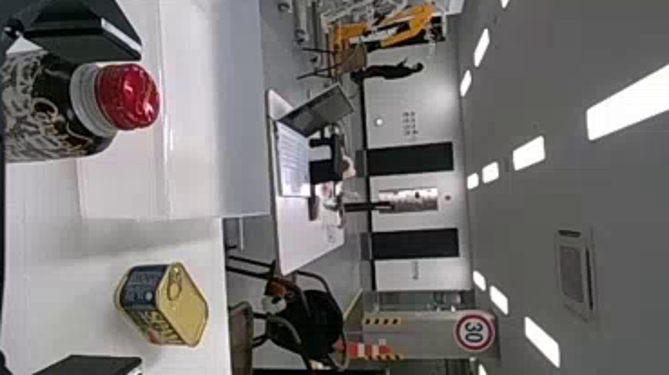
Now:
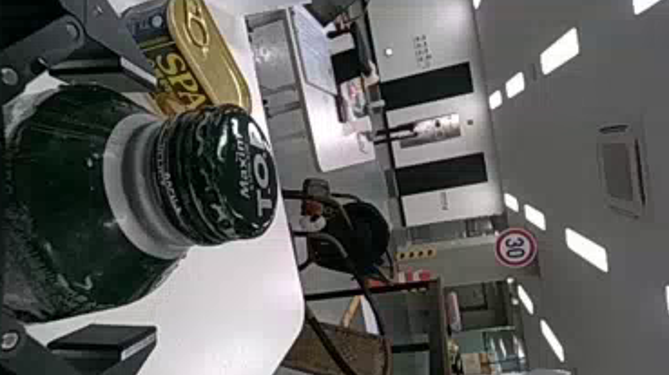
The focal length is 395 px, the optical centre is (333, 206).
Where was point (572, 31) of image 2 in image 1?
[539, 139]
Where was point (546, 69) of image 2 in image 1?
[517, 166]
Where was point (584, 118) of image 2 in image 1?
[547, 218]
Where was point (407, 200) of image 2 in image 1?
[379, 264]
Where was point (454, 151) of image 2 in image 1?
[429, 223]
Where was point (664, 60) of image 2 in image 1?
[611, 183]
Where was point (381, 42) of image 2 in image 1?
[373, 112]
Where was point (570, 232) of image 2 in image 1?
[529, 322]
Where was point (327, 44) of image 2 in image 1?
[307, 153]
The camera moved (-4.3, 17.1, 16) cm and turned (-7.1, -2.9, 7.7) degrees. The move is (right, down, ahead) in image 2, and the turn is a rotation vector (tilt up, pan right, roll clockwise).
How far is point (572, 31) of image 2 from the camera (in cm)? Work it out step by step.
Same point in image 1: (539, 139)
Lens distortion: small
With the camera's turn undone = (539, 139) rotated by (7.1, 2.9, -7.7) degrees = (558, 54)
Parallax in y = 54 - 31 = 23 px
Pixels from centre = 54 - 206 = -152 px
Depth = (focal length * move down - pixels from centre * move ahead) / parallax = (395 * 17.1 - (-152) * 16) / 23 = (6754.5 - (-2432)) / 23 = 9186.5 / 23 = 399.4 cm
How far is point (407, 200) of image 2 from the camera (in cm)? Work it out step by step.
Same point in image 1: (379, 264)
Lens distortion: small
With the camera's turn undone = (379, 264) rotated by (7.1, 2.9, -7.7) degrees = (403, 207)
Parallax in y = 207 - 200 = 7 px, too small to triangulate
Estimated depth ~ 842.0 cm
